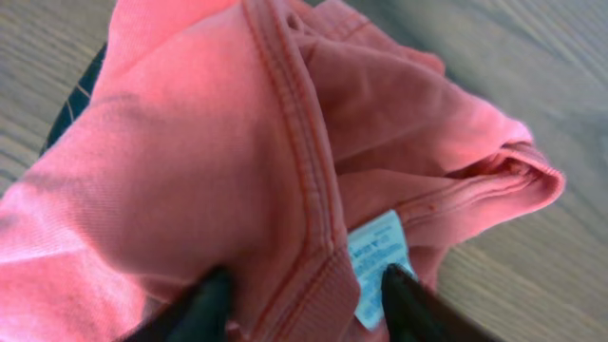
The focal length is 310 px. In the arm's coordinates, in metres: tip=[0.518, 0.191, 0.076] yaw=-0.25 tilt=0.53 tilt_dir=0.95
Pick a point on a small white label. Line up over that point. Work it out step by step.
Small white label: at (376, 240)
Spot straight below the gripper: (274, 233)
Error right in the picture ≈ 0.032 m
Error up in the picture ≈ 0.007 m (measured parallel to the ground, though from here the point appears below the landing spot)
Picture right, in the arm's axes = (cos(yaw), sin(yaw)) = (cos(-0.25), sin(-0.25)) = (0.969, -0.247)
Picture up, in the arm's axes = (-sin(yaw), cos(yaw)) = (0.247, 0.969)
Move = error right × picture right + error up × picture up = 0.032 × (0.969, -0.247) + 0.007 × (0.247, 0.969) = (0.033, -0.001) m
Target = tip + move = (0.518, 0.191) + (0.033, -0.001) = (0.551, 0.190) m
Length of the move = √(0.033² + (-0.001)²) = 0.033 m
Already lined up (within 0.02 m)? 0.033 ≥ 0.02, so no
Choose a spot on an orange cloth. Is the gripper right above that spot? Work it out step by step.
Orange cloth: at (229, 120)
Spot straight below the gripper: (274, 233)
Error right in the picture ≈ -0.023 m
Error up in the picture ≈ 0.048 m
Picture right, in the arm's axes = (cos(yaw), sin(yaw)) = (cos(-0.25), sin(-0.25)) = (0.969, -0.247)
Picture up, in the arm's axes = (-sin(yaw), cos(yaw)) = (0.247, 0.969)
Move = error right × picture right + error up × picture up = -0.023 × (0.969, -0.247) + 0.048 × (0.247, 0.969) = (-0.010, 0.052) m
Target = tip + move = (0.518, 0.191) + (-0.010, 0.052) = (0.508, 0.243) m
Length of the move = √((-0.010)² + 0.052²) = 0.053 m
Lined up (within 0.02 m)? 0.053 ≥ 0.02, so no
